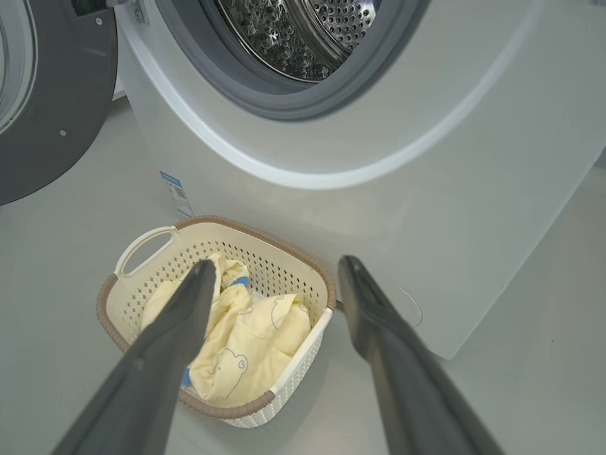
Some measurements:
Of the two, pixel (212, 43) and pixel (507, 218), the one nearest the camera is pixel (507, 218).
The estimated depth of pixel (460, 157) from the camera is 9.6 in.
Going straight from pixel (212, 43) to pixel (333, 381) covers 18.0 in.
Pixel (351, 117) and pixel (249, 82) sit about 5.6 in from each other.
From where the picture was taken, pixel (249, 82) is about 14.2 in away.
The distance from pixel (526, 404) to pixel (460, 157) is 14.0 in.
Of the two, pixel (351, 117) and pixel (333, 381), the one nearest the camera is pixel (351, 117).
